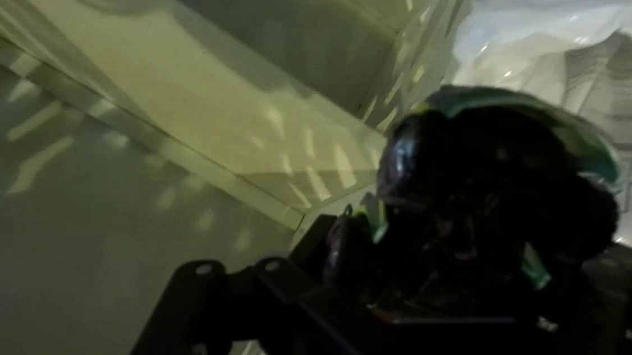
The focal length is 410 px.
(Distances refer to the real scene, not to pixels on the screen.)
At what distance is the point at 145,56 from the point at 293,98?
12.8 centimetres

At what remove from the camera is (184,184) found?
0.45 meters

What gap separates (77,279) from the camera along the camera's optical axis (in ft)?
1.30

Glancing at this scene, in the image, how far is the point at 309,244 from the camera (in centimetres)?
12.9

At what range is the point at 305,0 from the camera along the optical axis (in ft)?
1.86

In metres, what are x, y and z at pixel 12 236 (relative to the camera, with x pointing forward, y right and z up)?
(0.387, -0.277, -0.054)

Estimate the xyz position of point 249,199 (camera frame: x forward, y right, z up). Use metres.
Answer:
(0.463, -0.074, -0.024)

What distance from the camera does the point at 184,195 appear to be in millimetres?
447

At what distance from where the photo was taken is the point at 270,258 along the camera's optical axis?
117mm

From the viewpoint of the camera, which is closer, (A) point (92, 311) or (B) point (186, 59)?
(B) point (186, 59)

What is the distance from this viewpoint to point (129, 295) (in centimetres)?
40.9

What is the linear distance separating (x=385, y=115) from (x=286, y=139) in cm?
13.2

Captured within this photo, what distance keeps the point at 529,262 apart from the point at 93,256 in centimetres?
40.8

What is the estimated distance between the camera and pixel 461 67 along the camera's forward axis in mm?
254

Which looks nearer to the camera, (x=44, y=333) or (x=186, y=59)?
(x=186, y=59)

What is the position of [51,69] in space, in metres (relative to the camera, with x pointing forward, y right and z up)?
(0.422, -0.264, 0.108)

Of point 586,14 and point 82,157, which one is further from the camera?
point 82,157

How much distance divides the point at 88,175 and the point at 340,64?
0.34 m

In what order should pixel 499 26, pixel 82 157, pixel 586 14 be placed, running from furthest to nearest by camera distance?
pixel 82 157, pixel 499 26, pixel 586 14

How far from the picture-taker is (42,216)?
1.308 feet

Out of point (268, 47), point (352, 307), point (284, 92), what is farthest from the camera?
point (268, 47)

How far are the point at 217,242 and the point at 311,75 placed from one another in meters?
0.25

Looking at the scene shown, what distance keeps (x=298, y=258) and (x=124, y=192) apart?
36.0 centimetres
